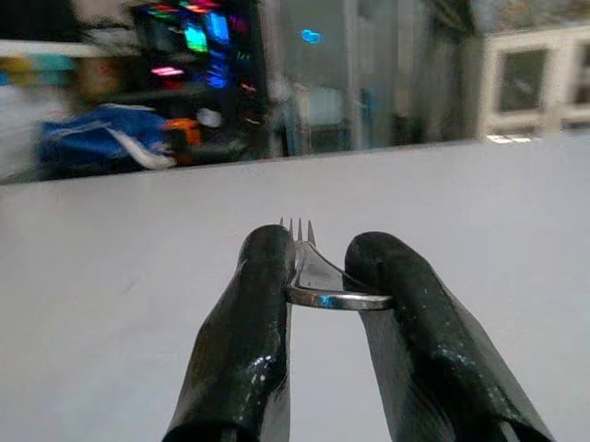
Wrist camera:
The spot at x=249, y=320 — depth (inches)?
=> 2.5 inches
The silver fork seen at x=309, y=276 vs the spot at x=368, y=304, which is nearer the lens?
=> The spot at x=368, y=304
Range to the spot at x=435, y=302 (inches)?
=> 2.6 inches
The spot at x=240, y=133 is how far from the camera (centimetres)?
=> 92.9 centimetres
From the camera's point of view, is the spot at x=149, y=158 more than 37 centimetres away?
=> Yes
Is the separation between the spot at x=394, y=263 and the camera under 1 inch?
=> No
